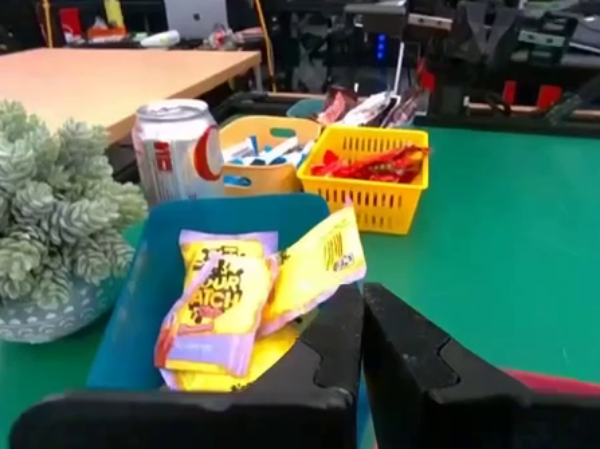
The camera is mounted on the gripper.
Question: How far is the spot at pixel (469, 209) from where the picture was taken in millimeters? Roughly is fine. Just the number.
Answer: 443

Question: How far is the candy at (227, 299) from where the picture was taken in millimeters? Roughly is fine. Just the number.
Answer: 257

Question: How far is the spot at pixel (326, 240) from where the picture was taken in millimeters? Roughly is fine. Just the number.
Answer: 271

